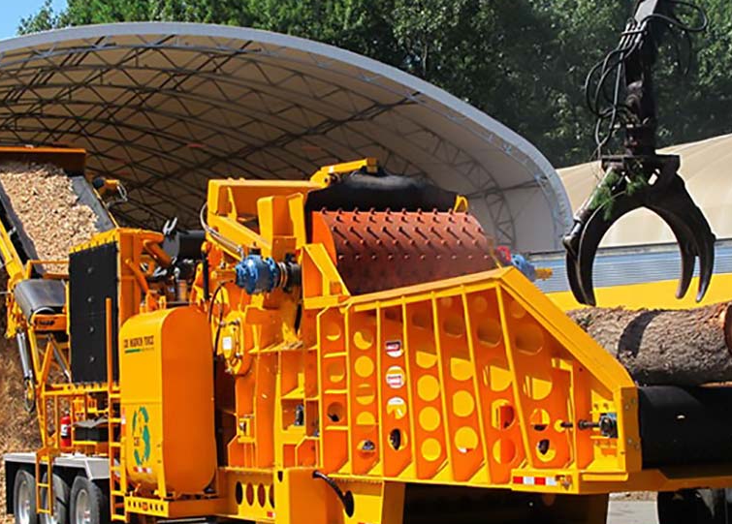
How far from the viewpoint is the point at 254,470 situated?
10.6 meters

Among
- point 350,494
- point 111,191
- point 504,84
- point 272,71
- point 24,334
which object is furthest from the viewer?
point 504,84

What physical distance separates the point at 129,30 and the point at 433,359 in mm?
11990

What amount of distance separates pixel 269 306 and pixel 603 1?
4433 centimetres

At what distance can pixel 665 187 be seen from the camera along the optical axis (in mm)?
7795

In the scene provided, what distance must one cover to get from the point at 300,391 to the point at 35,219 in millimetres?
7255

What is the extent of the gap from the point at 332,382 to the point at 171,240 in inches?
118

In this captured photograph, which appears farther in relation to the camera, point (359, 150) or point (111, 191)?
point (359, 150)

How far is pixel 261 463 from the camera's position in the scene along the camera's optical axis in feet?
34.6

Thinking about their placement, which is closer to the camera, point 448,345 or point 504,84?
point 448,345

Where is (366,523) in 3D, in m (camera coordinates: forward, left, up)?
(9.41, 0.00, -1.81)

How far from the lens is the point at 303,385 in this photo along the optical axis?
9.99 meters

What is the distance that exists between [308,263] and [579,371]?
298 cm

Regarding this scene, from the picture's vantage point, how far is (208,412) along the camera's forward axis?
11.2 metres

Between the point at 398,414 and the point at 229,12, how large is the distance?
138 ft

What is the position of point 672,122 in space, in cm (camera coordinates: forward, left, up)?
(5106, -1152, 525)

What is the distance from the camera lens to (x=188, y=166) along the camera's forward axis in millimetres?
29013

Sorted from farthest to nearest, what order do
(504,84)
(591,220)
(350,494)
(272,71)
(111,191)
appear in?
(504,84) > (272,71) > (111,191) > (350,494) > (591,220)

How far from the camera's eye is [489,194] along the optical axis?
24188mm

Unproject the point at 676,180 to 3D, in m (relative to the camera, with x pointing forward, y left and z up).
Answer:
(7.83, -1.79, 0.47)

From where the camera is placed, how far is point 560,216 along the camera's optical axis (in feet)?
73.3

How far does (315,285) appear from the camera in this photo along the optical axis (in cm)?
991

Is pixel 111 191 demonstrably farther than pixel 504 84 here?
No
